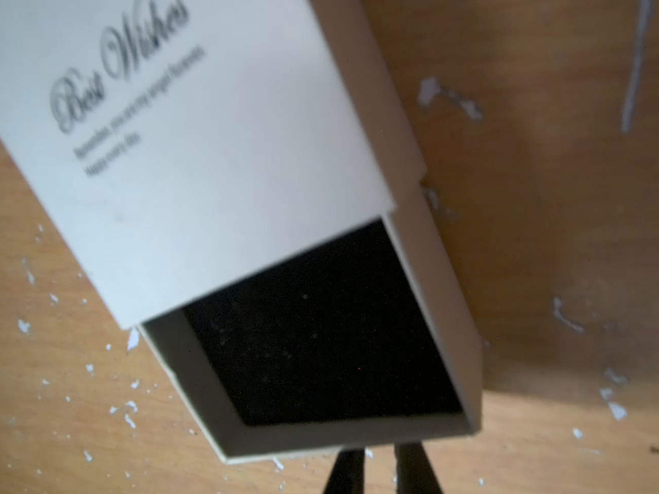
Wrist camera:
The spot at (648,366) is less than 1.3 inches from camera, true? No
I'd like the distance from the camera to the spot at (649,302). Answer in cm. 7.2
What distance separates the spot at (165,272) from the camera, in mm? 79
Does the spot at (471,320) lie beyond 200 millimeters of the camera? No
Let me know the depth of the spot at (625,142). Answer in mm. 65
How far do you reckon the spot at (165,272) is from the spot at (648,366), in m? 0.117
